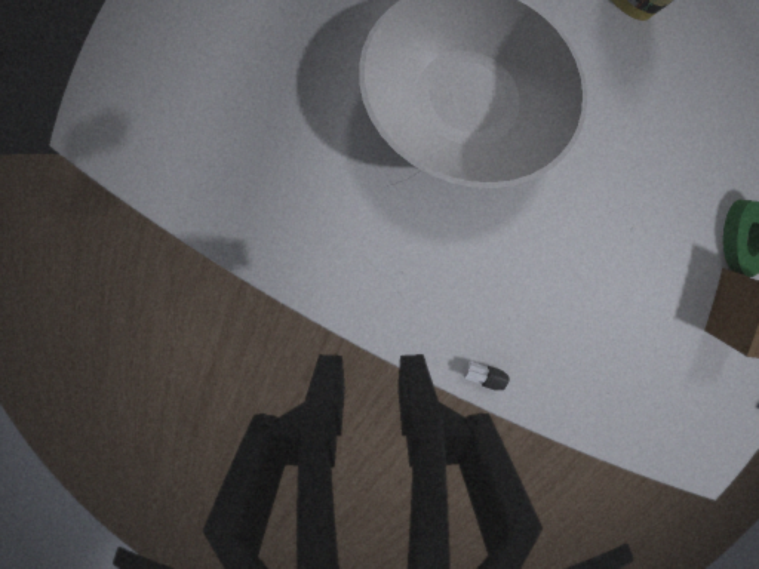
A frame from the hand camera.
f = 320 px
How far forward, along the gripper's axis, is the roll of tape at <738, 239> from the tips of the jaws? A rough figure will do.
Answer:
0.06 m
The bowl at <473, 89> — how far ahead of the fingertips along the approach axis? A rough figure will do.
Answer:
0.13 m
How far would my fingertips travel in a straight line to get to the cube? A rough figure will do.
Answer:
0.31 m
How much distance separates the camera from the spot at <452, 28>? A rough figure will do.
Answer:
0.16 m
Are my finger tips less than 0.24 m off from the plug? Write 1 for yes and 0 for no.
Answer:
1
